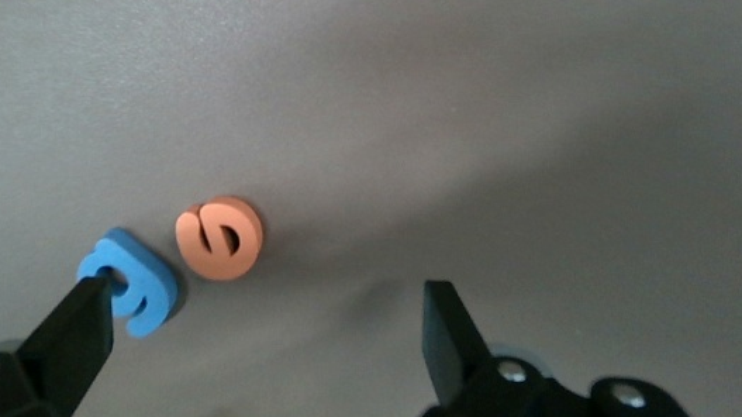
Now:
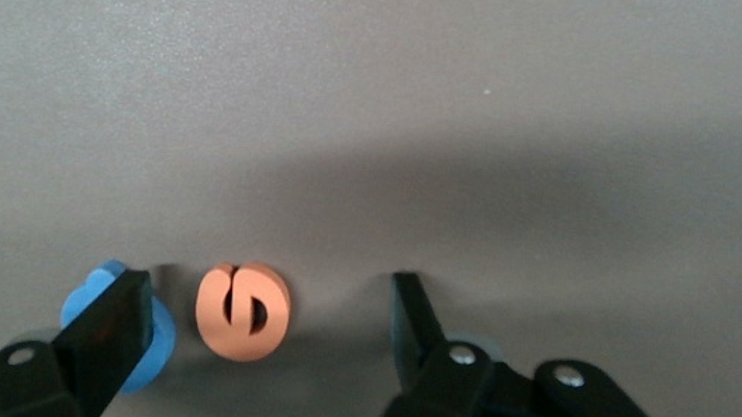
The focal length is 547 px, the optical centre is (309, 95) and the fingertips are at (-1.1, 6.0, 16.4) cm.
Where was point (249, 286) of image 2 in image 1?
[216, 218]
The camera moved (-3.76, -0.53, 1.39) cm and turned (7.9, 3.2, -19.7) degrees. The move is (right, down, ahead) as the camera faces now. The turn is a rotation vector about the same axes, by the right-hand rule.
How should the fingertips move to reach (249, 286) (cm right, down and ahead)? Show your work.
Same point in image 1: (216, 218)
Lens distortion: small
Corrected for the turn = (216, 218) rotated by (-7.9, -3.2, 19.7) degrees = (129, 254)
Parallax in x = 129 − 249 = -120 px
Pixels from centre = 129 − 309 = -180 px
Depth = (focal length × move right − pixels from centre × move ahead) / parallax = (547 × (-3.76) − (-180) × 1.39) / (-120) = (-2056.72 − (-250.2)) / (-120) = -1806.52 / (-120) = 15.1 cm
Right of the camera = (x − centre x) × depth / focal length = (249 − 309) × 15.1 / 547 = -1.7 cm
Down from the camera = (y − centre y) × depth / focal length = (286 − 95) × 15.1 / 547 = 5.3 cm
Offset = (right, down, depth) − fingertips = (-1.7, 5.3, 15.1) − (-1.1, 6.0, 16.4) = (-0.6, -0.7, -1.3) cm
Between the fingers? yes
